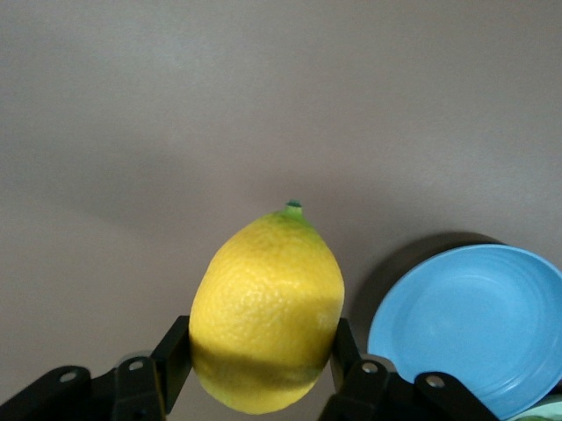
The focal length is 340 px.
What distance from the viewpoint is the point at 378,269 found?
1.064 ft

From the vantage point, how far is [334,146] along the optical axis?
295 mm

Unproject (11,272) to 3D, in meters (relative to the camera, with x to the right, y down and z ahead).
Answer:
(-0.260, 0.055, 0.322)

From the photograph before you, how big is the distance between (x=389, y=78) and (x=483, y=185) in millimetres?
129

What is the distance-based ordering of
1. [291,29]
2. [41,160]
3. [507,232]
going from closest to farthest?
[291,29], [41,160], [507,232]

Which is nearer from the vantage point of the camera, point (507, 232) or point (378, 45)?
point (378, 45)

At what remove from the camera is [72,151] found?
0.294 meters

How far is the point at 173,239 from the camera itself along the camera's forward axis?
315 mm

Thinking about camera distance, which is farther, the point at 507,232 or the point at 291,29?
the point at 507,232

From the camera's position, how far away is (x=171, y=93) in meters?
0.282

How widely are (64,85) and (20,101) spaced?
1.60 inches

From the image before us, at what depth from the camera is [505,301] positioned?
0.325m

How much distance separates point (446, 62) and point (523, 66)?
6.5 centimetres

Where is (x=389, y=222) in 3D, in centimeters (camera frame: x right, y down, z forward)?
(9.7, 0.7, 31.3)

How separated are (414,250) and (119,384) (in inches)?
10.94

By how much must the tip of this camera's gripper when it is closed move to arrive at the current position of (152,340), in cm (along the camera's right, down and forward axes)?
(-12.3, 6.6, 17.8)

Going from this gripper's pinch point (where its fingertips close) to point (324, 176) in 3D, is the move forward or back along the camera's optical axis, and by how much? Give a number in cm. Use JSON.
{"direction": "forward", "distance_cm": 13.7}

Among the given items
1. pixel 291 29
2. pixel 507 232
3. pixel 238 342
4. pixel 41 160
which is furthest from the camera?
pixel 507 232

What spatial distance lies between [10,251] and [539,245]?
1.636 ft

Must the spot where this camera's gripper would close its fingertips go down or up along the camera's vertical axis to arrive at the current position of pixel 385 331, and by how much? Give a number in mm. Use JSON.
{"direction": "down", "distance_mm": 52}

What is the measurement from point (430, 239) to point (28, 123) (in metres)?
0.370

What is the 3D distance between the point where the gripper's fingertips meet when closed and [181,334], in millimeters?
42

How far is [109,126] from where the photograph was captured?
0.947 ft

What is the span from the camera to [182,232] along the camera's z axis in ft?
1.029

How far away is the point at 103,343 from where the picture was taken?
0.343 meters

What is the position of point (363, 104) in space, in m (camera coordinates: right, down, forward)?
(0.068, -0.093, 0.287)

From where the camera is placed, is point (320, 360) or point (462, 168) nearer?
point (320, 360)
